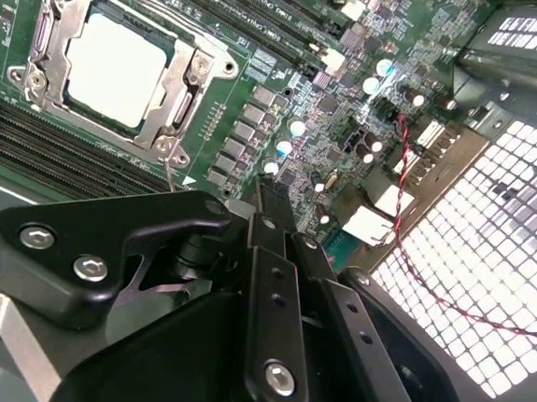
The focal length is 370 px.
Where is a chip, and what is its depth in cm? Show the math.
Location: (118, 70)
Edges: (70, 46), (153, 93)
Apparent span = √((153 - 70)² + (93 - 46)²) = 95 px
Physical span ≈ 4.4 cm
Distance = focal length · physical span / apparent span = 370 · 4.4 / 95 = 17.1 cm
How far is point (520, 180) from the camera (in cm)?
14.2
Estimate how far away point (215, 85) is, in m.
0.188
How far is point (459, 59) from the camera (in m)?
0.179
